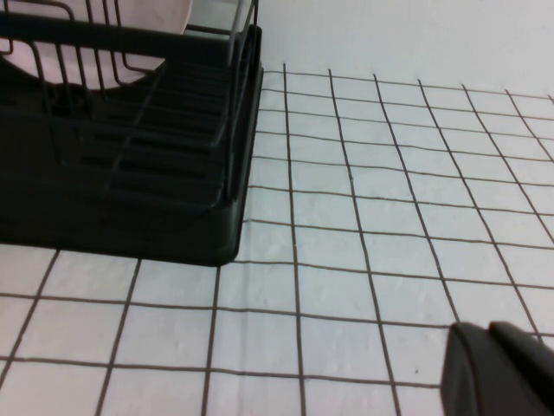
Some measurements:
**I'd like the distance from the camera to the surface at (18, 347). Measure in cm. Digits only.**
29.8

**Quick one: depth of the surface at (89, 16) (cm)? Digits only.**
47.1

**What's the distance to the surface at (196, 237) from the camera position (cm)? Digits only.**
34.9

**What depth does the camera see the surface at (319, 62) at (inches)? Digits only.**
24.1

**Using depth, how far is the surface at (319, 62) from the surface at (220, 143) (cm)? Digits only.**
34.4

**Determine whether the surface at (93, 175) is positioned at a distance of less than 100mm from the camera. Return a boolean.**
false

